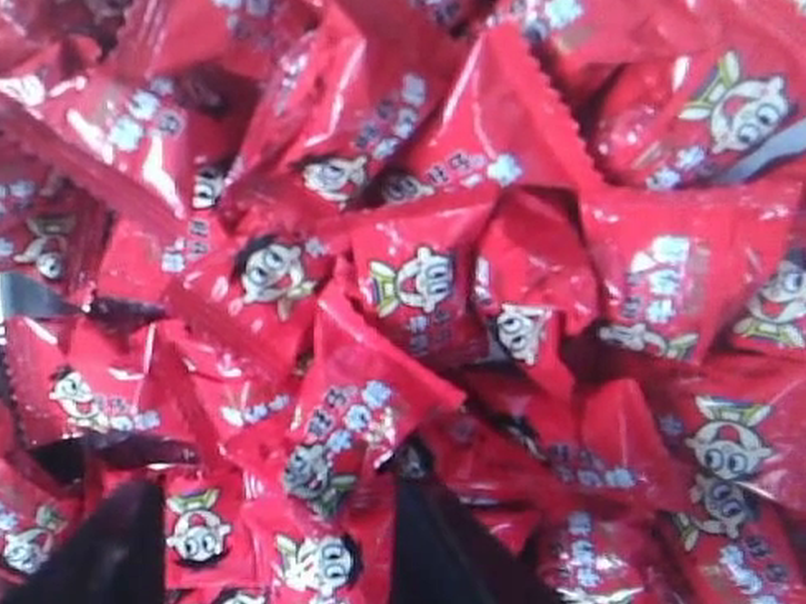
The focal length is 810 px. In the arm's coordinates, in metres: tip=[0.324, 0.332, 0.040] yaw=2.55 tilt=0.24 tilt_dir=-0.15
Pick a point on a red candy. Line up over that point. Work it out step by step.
Red candy: at (681, 258)
Going straight down, the gripper lands at: (304, 460)
Offset right in the image ~ 0.056 m
Offset up in the image ~ 0.035 m
Image right, in the arm's axes = (cos(yaw), sin(yaw)) = (cos(2.55), sin(2.55)) = (-0.830, 0.558)
Image up, in the arm's axes = (-sin(yaw), cos(yaw)) = (-0.558, -0.830)
Move = offset right * image right + offset up * image up = 0.056 * (-0.830, 0.558) + 0.035 * (-0.558, -0.830) = (-0.066, 0.002) m
Target = tip + move = (0.324, 0.332) + (-0.066, 0.002) = (0.258, 0.334) m
Distance to move = sqrt((-0.066)**2 + 0.002**2) = 0.066 m
Lined up before the move (within 0.02 m)? 0.066 >= 0.02, so no
